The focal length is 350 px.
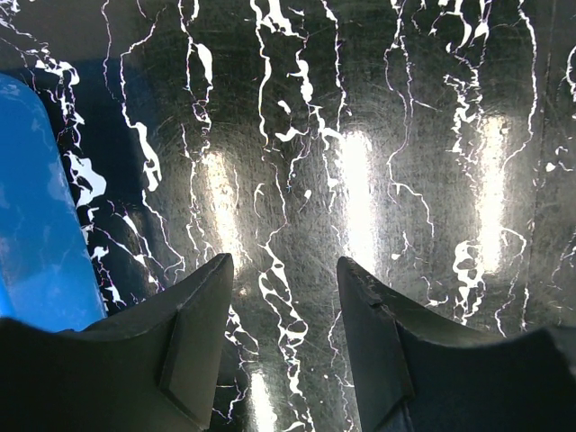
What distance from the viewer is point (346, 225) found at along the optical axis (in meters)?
0.284

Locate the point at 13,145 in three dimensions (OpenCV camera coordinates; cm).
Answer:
(-17.0, -4.6, 21.3)

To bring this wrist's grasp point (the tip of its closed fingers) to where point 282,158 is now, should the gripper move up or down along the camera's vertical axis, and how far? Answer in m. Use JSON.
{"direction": "up", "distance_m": 0.066}

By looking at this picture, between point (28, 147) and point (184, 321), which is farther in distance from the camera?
point (28, 147)

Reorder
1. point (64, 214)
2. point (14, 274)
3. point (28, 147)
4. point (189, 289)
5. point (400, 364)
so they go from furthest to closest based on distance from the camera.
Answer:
point (64, 214) → point (28, 147) → point (14, 274) → point (189, 289) → point (400, 364)

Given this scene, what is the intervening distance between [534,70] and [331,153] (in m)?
0.156

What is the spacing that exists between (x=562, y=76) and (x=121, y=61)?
0.317 meters

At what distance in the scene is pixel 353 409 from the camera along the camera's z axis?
33.8cm

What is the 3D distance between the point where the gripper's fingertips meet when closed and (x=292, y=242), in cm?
13.9

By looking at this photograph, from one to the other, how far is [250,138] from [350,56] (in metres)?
0.092

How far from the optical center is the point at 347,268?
132 mm

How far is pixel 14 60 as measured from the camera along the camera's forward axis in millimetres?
249

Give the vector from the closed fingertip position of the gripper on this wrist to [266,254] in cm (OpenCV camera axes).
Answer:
(-1.7, 1.0, 14.2)

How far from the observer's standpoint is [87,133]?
26.4 cm

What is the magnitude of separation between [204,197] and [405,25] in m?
0.192

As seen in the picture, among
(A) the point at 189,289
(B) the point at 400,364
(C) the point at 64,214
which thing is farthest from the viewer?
(C) the point at 64,214

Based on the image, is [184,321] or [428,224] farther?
[428,224]

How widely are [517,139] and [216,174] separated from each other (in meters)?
0.232

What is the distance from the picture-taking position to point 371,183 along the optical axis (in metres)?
0.274

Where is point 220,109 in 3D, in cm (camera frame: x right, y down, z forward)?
(-5.0, -8.1, 25.9)

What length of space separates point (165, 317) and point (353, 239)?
22.3 cm

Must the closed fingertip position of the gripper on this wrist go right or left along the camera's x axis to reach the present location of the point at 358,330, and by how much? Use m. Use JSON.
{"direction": "right", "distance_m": 0.023}

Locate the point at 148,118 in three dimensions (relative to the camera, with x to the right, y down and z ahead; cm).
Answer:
(-10.5, -7.5, 26.1)

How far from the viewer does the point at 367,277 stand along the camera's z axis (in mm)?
116

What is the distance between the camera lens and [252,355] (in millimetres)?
321

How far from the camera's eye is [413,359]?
0.061 metres

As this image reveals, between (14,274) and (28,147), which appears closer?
(14,274)
